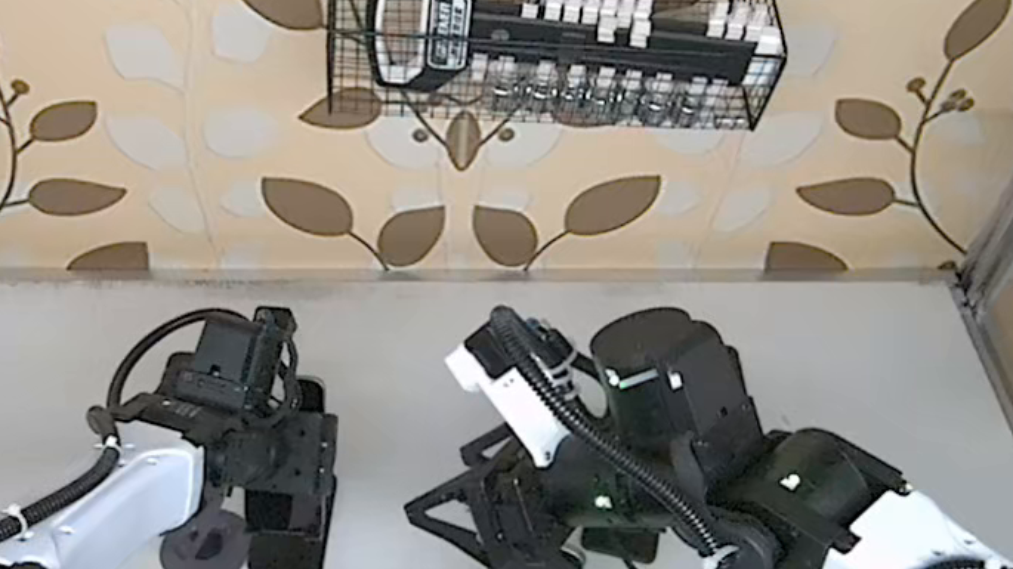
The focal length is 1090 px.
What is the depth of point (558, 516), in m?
0.662
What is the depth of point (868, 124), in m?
1.112
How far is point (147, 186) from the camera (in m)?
1.180
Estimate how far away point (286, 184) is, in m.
1.182
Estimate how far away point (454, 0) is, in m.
0.840
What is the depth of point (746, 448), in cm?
59.2
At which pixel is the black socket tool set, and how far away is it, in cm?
(602, 46), 83.9 cm
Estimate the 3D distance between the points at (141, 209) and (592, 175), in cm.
49.3
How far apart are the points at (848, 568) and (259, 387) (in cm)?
41.4
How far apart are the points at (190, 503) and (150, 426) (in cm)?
5.4
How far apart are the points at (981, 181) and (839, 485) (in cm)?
79.9
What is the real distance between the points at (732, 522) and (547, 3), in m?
0.466
